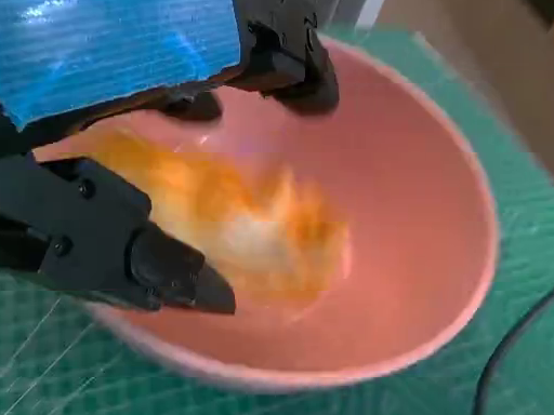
- camera depth of the point at x=341, y=149: 24 centimeters
- true distance the point at x=40, y=309 to the point at x=365, y=209: 18 centimeters
- depth to the point at x=380, y=238: 22 centimeters
- the point at x=425, y=302-the point at x=419, y=182 closer to camera: the point at x=425, y=302
- measured depth of the point at x=40, y=309: 21 centimeters
- camera range to the point at x=365, y=209: 23 centimeters
- range the point at x=376, y=122 to the point at x=419, y=182: 4 centimeters
- the point at x=376, y=122 camera range: 23 centimeters
